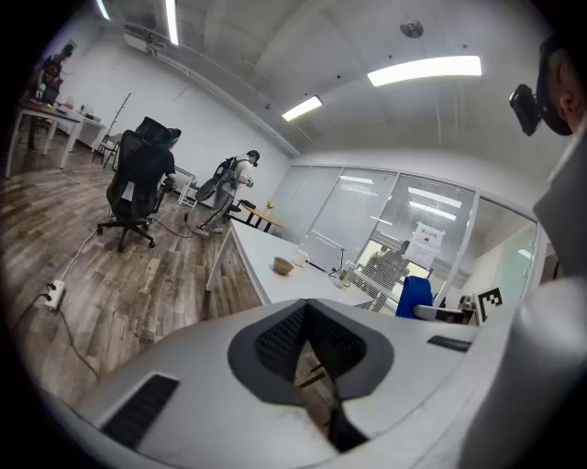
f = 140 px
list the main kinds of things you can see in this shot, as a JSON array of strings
["gripper", "people", "office chair", "tables", "bowl", "power strip", "cables", "ceiling lights", "glass partition"]
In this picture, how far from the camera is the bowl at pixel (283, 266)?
~0.67 meters.
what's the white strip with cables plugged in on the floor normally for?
It's normally used to power several electrical devices from one outlet.
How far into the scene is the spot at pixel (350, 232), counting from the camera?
~2.04 meters.
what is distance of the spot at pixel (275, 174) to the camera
~4.03 meters.
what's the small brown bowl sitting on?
The bowl is on the white table.
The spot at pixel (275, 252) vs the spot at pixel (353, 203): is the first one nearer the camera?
Yes.
